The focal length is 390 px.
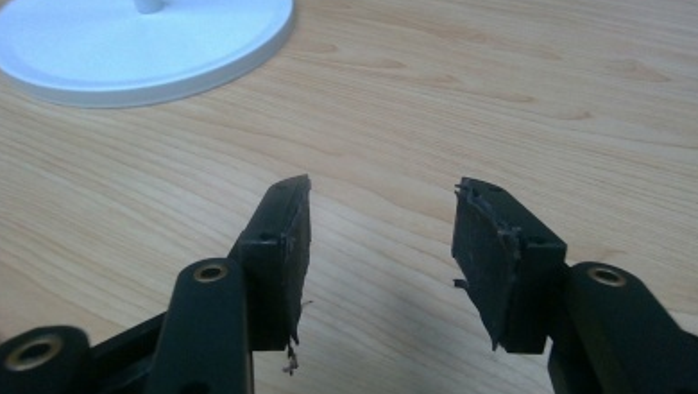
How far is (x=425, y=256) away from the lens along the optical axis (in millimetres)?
168

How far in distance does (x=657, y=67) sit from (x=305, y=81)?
0.240 metres

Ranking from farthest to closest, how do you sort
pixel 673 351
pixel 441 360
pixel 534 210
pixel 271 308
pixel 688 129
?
pixel 688 129
pixel 534 210
pixel 441 360
pixel 271 308
pixel 673 351

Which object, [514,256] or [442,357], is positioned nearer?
[514,256]

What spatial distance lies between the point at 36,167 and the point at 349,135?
0.535 ft

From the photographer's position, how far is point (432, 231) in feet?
0.580

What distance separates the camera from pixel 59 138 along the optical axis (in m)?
0.210

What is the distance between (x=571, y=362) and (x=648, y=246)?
14.4 centimetres

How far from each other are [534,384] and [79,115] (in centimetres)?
26.2

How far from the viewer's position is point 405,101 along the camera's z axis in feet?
0.776

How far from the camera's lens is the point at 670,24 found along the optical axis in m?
0.303

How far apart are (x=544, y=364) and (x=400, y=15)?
26.3 centimetres

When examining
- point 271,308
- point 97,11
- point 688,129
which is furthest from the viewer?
point 97,11

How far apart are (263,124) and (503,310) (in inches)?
6.94

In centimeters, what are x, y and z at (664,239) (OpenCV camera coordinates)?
(14.3, 1.9, 17.7)

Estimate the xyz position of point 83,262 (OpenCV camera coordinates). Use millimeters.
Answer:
(-113, 28, 163)

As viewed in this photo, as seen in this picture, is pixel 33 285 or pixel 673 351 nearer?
pixel 673 351

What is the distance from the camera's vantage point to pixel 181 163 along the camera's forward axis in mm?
200

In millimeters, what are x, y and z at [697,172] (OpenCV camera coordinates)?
(181, -13, 203)

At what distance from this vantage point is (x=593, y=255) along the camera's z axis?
17.1 cm

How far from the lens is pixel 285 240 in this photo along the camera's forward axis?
7.4 centimetres

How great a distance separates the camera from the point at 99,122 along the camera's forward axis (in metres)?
0.218

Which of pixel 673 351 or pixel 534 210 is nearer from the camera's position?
pixel 673 351
